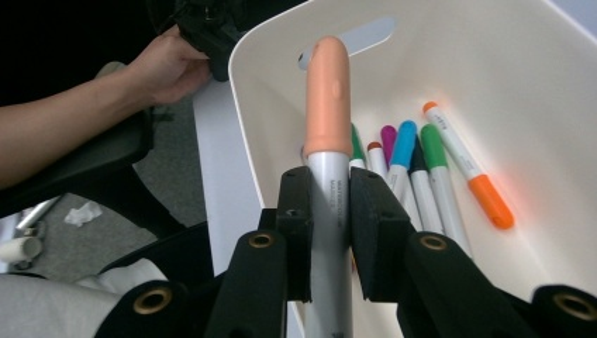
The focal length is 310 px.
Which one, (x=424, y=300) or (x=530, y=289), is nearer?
(x=424, y=300)

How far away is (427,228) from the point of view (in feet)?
0.81

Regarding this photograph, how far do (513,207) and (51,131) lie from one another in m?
0.45

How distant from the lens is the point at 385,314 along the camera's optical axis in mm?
243

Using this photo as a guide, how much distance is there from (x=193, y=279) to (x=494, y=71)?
39.6 cm

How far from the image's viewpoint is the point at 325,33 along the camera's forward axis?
0.747ft

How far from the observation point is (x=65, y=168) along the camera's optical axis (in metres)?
0.35

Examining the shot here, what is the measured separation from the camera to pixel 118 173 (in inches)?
16.12

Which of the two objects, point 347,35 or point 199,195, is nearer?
point 347,35

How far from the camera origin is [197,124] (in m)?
0.38

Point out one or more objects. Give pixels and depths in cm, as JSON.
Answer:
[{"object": "peach-capped marker", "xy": [327, 106], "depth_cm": 10.6}]

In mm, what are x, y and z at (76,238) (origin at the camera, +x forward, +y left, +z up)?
(1171, 854, -264)

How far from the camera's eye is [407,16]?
23.4cm

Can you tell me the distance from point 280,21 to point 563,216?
0.782 feet

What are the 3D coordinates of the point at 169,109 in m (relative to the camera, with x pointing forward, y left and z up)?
(1.352, 0.568, 0.272)

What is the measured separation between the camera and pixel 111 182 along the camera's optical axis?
41.5 cm

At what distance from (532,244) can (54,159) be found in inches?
18.81

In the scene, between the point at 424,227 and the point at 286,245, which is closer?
the point at 286,245
